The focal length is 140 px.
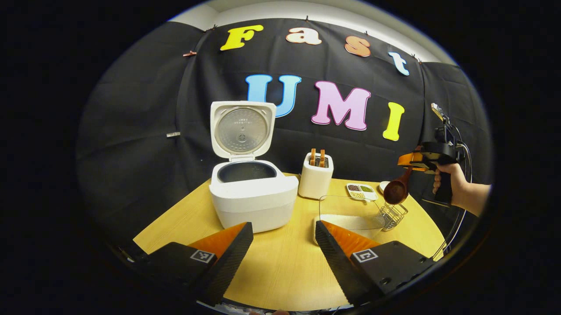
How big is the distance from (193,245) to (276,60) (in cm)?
97.7

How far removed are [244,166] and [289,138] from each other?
0.364m

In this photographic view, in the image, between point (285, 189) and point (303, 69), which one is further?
point (303, 69)

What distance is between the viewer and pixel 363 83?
630mm

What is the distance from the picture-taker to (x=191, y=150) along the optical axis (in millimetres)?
848

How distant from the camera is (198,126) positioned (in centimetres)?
80.9

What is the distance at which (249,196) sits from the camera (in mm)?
286

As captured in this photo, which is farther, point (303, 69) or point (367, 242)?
point (303, 69)

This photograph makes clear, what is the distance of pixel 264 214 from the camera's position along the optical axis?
1.062 ft

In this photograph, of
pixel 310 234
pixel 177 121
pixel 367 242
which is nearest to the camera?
pixel 367 242

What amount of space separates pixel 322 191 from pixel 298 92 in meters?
0.620

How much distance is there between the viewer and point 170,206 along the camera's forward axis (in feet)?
2.430

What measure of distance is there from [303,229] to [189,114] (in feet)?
3.288

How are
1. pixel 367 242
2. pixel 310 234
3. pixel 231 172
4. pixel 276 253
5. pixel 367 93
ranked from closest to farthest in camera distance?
pixel 367 242, pixel 276 253, pixel 310 234, pixel 231 172, pixel 367 93

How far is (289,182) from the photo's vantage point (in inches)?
13.56

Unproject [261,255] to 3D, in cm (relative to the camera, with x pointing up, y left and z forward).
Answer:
(-29.2, 5.2, 29.3)

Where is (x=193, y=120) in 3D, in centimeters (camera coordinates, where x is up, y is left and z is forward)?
(31.6, 60.4, 78.5)

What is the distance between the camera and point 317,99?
0.720 metres

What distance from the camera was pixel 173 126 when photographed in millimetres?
726

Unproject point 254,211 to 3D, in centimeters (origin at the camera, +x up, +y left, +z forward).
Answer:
(-13.8, 6.4, 30.8)

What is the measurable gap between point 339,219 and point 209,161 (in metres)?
0.890

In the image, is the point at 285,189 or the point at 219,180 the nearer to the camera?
the point at 285,189

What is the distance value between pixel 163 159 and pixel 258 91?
31.43 inches
